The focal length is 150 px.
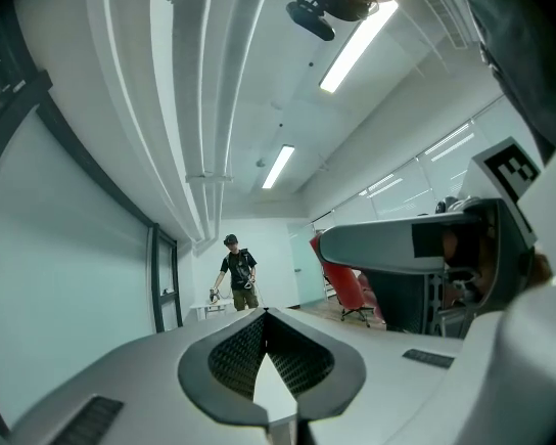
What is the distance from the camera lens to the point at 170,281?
6.343 ft

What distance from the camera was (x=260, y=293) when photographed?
3424 mm

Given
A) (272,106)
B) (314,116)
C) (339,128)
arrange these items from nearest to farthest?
1. (272,106)
2. (314,116)
3. (339,128)

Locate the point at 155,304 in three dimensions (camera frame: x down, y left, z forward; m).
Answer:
(0.843, 1.278, 1.214)

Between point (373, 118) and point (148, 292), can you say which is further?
point (373, 118)

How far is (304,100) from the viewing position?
2030 millimetres

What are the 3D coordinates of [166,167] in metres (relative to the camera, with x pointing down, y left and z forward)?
(-0.462, 0.885, 1.043)

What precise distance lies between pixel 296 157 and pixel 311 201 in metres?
1.54

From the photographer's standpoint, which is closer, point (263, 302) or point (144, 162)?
point (144, 162)

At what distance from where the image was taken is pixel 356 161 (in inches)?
117.64

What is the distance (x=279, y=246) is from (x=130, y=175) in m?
3.56

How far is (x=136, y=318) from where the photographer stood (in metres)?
0.88

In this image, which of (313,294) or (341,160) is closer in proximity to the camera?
(341,160)

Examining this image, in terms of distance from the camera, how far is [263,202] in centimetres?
429.1

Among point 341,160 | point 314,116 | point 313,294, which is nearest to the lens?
point 314,116

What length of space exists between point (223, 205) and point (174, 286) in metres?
2.33

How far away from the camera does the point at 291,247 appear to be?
414.8cm

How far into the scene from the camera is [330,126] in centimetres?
260.2

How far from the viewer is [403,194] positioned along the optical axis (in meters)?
2.29

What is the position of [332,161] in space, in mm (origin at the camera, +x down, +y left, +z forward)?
(-1480, -1314, 3555)

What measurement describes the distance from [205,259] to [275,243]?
5.807ft

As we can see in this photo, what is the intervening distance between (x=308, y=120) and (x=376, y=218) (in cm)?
218.1

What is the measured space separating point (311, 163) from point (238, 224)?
230.8 centimetres
